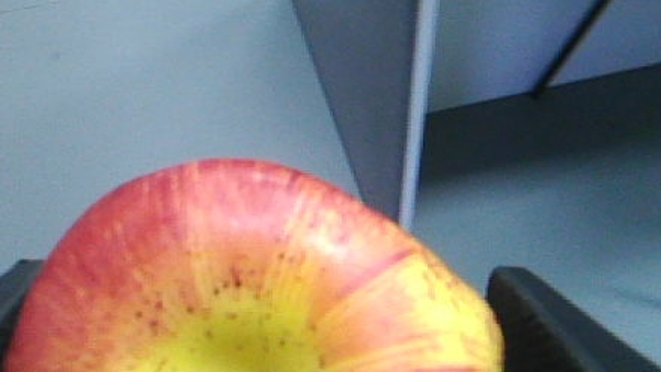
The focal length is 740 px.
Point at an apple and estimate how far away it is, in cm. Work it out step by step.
Position in the image: (238, 344)
Edge pixels: (12, 338), (500, 338)
Size in the image = 500 − 12 = 488 px
Real size ≈ 6.7 cm
Depth = focal length × real size / size in the image = 740 × 6.7 / 488 = 10.2 cm
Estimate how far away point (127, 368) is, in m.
0.098
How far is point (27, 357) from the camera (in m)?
0.099
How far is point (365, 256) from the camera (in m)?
0.103
